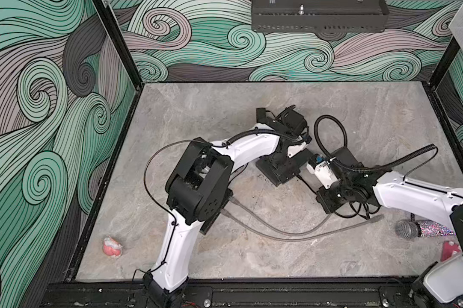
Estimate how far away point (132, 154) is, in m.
1.03
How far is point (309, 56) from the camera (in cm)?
120.9
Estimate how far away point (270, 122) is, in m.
0.74
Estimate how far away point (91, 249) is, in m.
0.83
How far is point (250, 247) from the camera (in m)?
0.84
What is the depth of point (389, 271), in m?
0.81
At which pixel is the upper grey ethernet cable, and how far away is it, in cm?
(262, 219), 88.6 cm
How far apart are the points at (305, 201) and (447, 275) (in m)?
0.42
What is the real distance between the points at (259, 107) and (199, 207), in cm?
67.1
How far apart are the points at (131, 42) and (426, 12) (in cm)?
105.7
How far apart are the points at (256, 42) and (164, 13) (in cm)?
33.2
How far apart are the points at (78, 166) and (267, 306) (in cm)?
65.4
